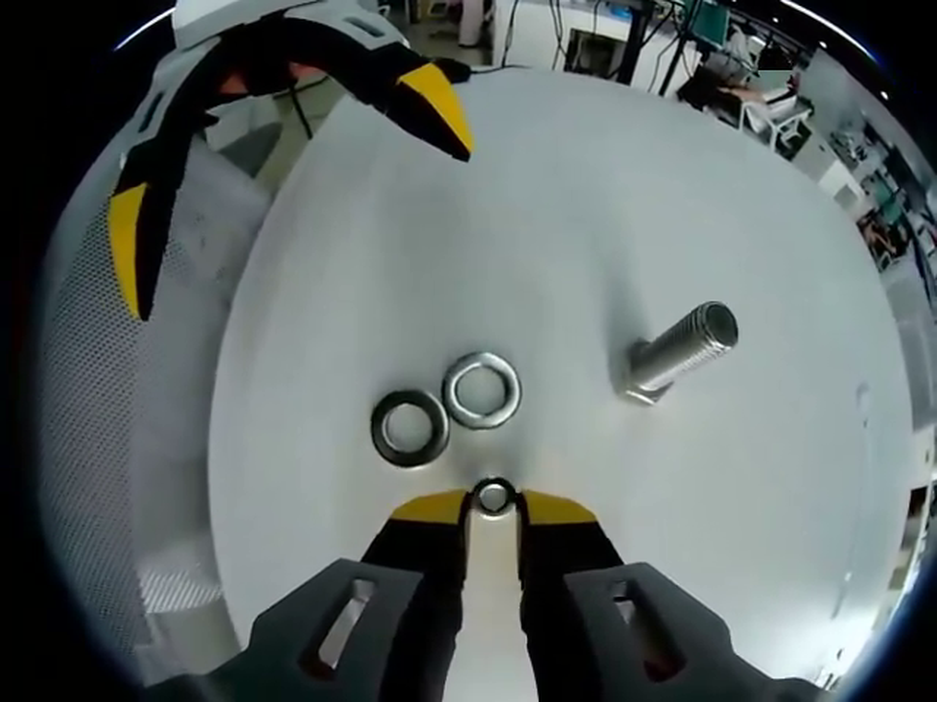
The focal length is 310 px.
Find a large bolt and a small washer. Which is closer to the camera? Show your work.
Large bolt: at (704, 335), depth ~ 8.0 cm
Small washer: at (404, 459), depth ~ 12.8 cm
Depths: 8.0 < 12.8
Answer: large bolt
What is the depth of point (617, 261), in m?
0.163
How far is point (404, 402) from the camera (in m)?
0.135
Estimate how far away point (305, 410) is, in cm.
13.5
